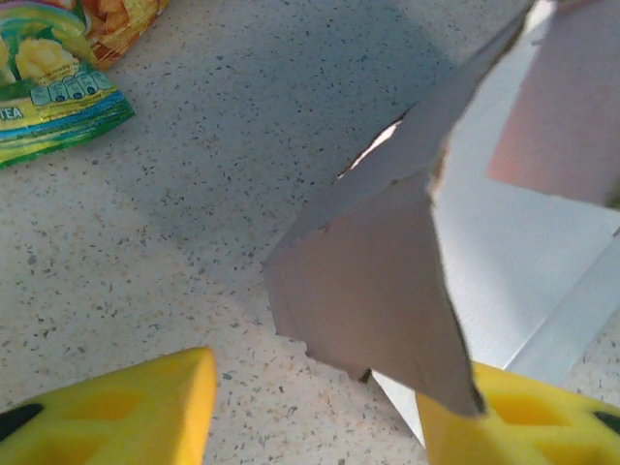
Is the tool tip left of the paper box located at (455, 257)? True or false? true
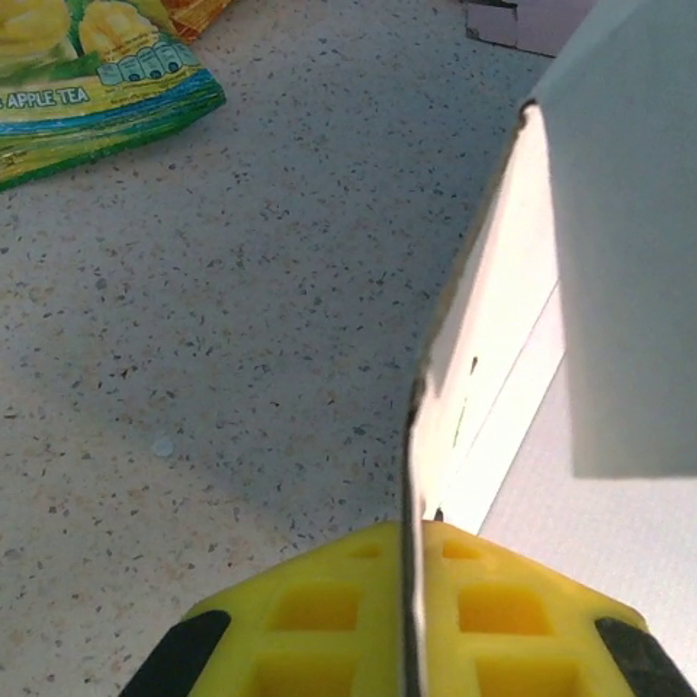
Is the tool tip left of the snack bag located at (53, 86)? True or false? false
